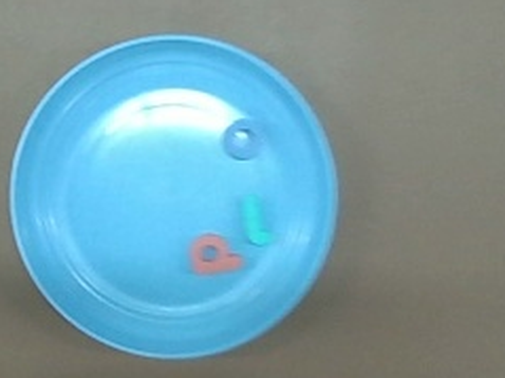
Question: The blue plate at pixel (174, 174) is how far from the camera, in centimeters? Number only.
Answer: 51.6

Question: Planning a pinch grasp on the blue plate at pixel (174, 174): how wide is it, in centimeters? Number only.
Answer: 19.8

